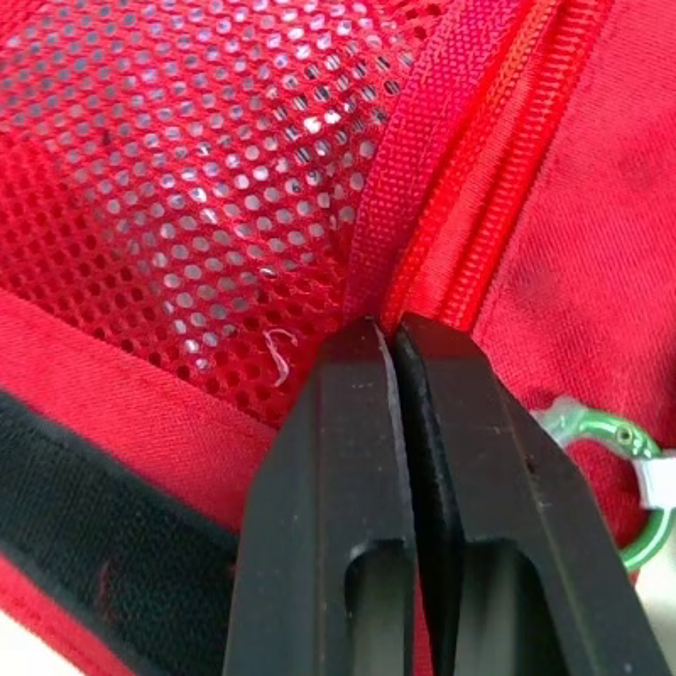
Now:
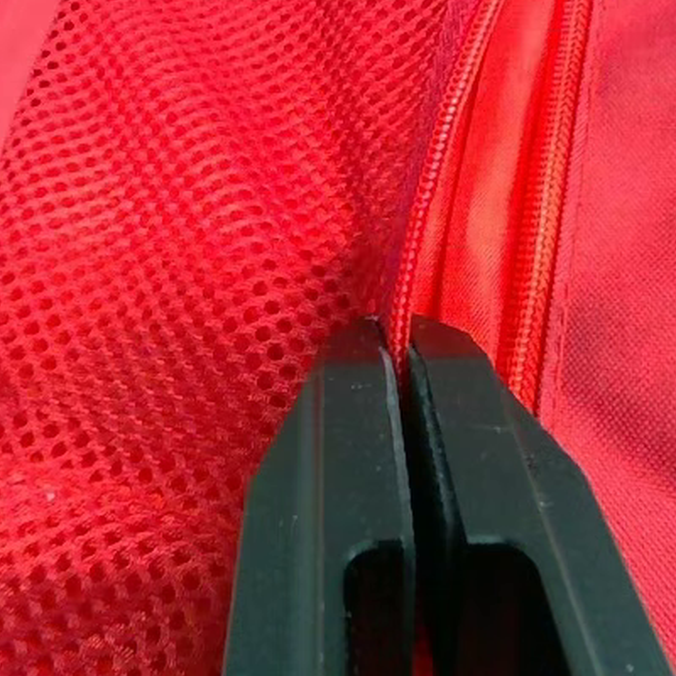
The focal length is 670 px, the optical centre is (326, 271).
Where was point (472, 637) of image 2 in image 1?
on the gripper
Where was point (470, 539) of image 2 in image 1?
on the gripper
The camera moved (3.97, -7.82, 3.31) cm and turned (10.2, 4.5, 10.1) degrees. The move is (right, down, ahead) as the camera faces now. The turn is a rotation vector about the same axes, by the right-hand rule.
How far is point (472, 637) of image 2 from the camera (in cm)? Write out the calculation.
In image 1: it moves with the camera, so can't triangulate
Depth ≈ 6.0 cm
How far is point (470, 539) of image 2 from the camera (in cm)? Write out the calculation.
In image 1: it moves with the camera, so can't triangulate
Depth ≈ 5.7 cm
